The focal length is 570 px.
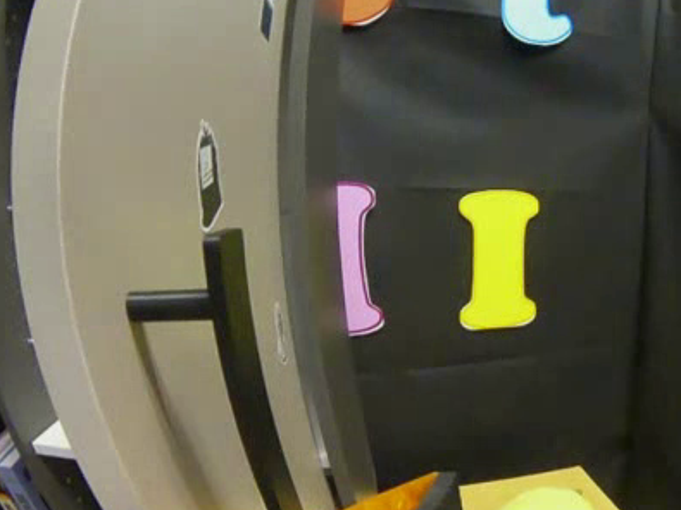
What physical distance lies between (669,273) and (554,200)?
256mm

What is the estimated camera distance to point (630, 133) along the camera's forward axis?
0.88 meters

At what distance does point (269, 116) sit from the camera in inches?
14.59

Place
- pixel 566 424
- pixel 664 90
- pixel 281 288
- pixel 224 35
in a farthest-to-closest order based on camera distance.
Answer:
pixel 566 424 > pixel 664 90 > pixel 281 288 > pixel 224 35

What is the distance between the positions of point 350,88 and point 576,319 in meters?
0.61

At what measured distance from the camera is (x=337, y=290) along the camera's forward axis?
568 mm

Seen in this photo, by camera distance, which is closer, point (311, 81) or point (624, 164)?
point (311, 81)

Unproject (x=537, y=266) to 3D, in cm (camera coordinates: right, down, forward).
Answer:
(34.0, 2.4, 91.4)

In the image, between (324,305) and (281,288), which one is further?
(324,305)

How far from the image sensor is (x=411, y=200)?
35.47 inches

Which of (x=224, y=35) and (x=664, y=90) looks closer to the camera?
(x=224, y=35)

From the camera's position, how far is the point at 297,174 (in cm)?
40.6

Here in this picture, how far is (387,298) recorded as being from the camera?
0.92 m

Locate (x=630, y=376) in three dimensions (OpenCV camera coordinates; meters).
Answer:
(0.538, 0.278, 0.931)

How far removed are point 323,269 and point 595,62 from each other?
0.73 metres

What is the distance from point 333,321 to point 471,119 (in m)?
0.53

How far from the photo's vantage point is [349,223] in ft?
2.96

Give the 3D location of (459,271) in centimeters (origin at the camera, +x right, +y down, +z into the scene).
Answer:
(20.0, 3.1, 91.4)

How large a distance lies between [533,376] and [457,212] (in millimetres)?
364

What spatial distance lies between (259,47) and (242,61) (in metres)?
0.04

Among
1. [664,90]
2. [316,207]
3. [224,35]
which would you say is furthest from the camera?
[664,90]

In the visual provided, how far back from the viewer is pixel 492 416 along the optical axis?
942 millimetres

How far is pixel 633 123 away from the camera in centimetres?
88.0
